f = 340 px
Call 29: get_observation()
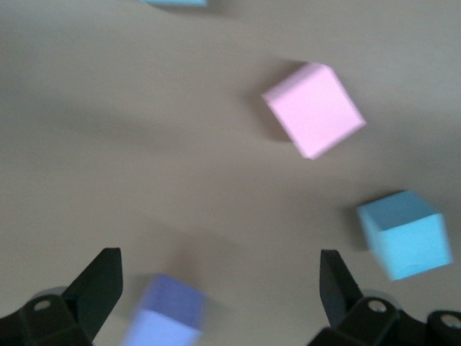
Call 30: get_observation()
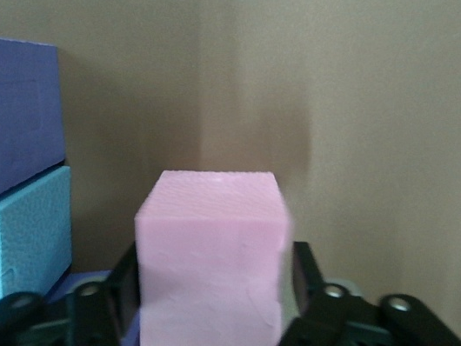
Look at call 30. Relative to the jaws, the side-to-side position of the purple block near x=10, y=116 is 8.3 cm to the left.
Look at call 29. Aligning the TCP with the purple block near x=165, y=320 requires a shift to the left.
